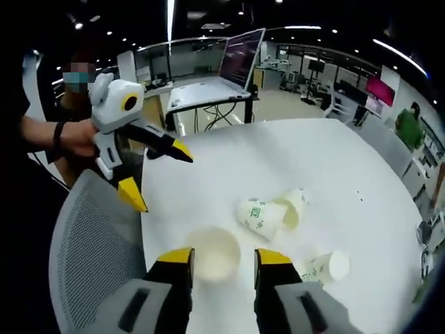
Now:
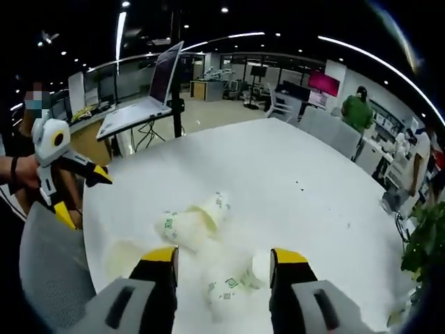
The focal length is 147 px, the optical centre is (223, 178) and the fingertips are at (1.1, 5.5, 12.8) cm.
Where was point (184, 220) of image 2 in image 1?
[272, 212]
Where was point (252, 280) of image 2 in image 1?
[322, 278]
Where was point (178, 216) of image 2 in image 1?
[266, 207]
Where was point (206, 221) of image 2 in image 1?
[286, 215]
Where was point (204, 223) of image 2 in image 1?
[283, 216]
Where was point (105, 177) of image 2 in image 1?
[185, 153]
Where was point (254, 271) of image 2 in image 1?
[330, 268]
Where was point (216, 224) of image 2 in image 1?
[299, 220]
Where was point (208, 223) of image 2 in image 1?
[287, 218]
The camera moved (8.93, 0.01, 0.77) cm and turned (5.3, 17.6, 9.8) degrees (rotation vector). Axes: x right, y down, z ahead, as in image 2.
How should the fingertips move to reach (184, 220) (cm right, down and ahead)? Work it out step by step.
In image 1: (272, 212)
Lens distortion: too large to triangulate
Depth ≈ 23.8 cm
Right of the camera ≈ -6.6 cm
Down from the camera ≈ 7.3 cm
From the fingertips = (right, down, depth) − fingertips = (-6.6, 7.3, 23.8) − (1.1, 5.5, 12.8) = (-7.7, 1.8, 11.0) cm
Between the fingers? no
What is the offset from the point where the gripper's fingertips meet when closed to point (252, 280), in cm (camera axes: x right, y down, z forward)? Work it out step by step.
In image 1: (322, 278)
Lens distortion: too large to triangulate
Depth ≈ 17.6 cm
Right of the camera ≈ 4.3 cm
Down from the camera ≈ 15.2 cm
From the fingertips = (right, down, depth) − fingertips = (4.3, 15.2, 17.6) − (1.1, 5.5, 12.8) = (3.2, 9.7, 4.8) cm
Between the fingers? no
